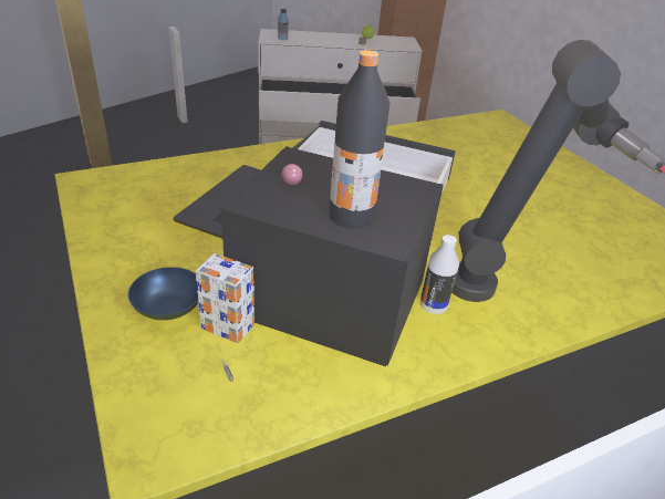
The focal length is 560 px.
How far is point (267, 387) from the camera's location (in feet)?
3.544

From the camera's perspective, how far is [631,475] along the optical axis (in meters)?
0.877

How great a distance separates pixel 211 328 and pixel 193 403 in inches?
7.14

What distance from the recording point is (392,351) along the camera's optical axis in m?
1.146

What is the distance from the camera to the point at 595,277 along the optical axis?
1436 mm

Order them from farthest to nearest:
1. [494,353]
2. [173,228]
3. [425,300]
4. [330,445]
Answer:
[330,445], [173,228], [425,300], [494,353]

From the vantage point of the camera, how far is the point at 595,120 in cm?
121.6

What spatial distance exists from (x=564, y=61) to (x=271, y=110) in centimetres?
191.8

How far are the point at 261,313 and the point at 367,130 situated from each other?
0.472 meters

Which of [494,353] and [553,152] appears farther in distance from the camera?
[494,353]

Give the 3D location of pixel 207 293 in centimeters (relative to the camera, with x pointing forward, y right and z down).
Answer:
(111.9, -25.0, 8.8)

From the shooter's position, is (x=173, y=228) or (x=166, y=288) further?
(x=173, y=228)

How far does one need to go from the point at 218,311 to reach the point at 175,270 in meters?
0.204

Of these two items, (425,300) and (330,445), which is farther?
(330,445)

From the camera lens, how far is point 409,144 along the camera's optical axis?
138.7 centimetres

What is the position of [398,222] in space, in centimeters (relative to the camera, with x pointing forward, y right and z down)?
(107.9, 12.7, -5.1)

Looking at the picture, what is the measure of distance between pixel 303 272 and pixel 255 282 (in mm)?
124

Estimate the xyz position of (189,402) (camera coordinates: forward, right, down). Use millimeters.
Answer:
(1041, -265, 284)

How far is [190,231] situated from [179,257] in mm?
110

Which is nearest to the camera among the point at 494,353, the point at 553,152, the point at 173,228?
the point at 553,152

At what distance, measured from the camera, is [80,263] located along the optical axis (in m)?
1.334

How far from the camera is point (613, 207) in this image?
1.723m

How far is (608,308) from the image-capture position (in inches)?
52.83
